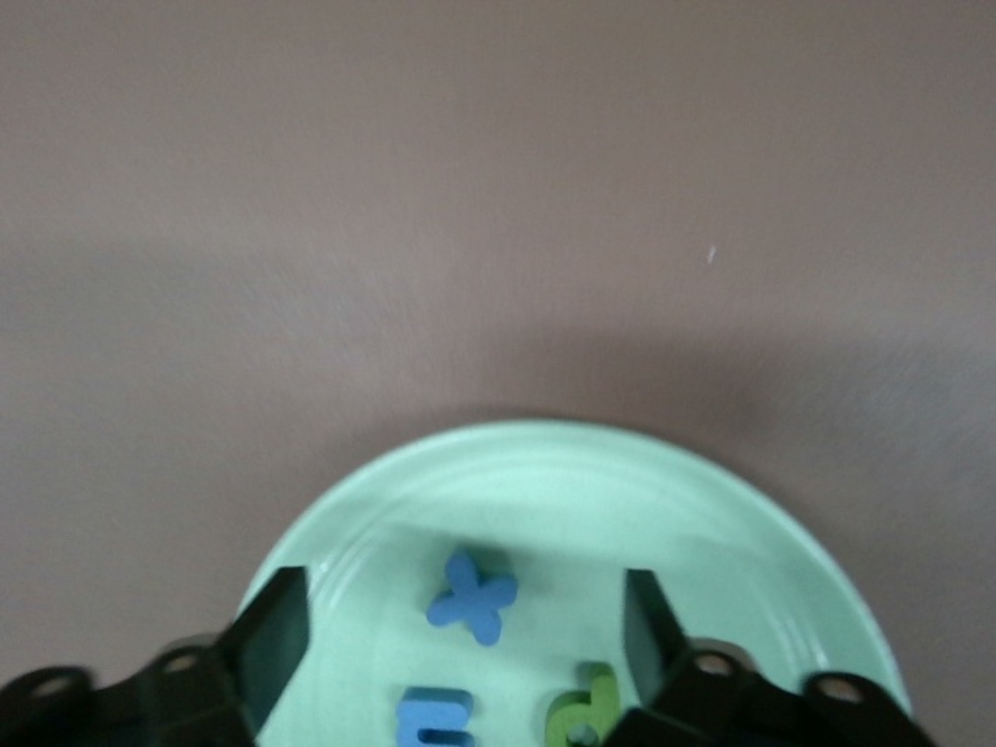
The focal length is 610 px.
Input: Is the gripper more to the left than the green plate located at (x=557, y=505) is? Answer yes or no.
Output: Yes
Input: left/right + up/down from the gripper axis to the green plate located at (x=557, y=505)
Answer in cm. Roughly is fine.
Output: right 3 and up 2
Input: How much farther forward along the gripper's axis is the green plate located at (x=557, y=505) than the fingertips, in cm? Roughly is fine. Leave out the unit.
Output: 3
